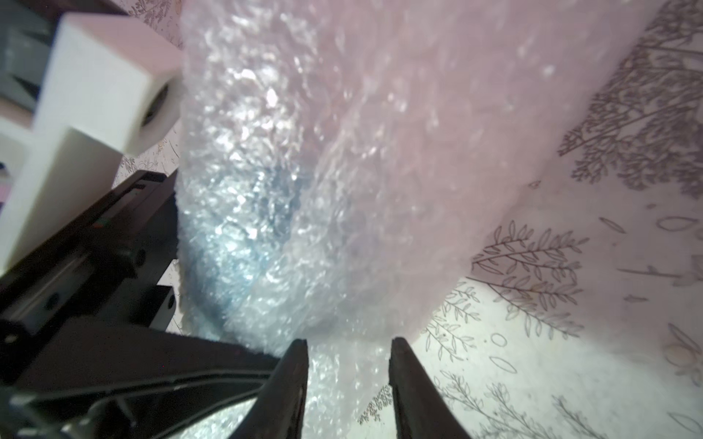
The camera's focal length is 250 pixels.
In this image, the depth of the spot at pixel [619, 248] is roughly 9.3 centimetres.
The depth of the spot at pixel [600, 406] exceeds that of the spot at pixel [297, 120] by 3.9 centimetres.
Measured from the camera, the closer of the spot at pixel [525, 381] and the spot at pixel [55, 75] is the spot at pixel [55, 75].
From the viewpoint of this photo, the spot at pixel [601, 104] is 9.1 centimetres away.
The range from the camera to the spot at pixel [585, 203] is 9.7 centimetres.
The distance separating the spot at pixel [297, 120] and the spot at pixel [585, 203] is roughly 11.3 centimetres.
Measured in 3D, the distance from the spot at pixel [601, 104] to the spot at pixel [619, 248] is 5.1 centimetres.
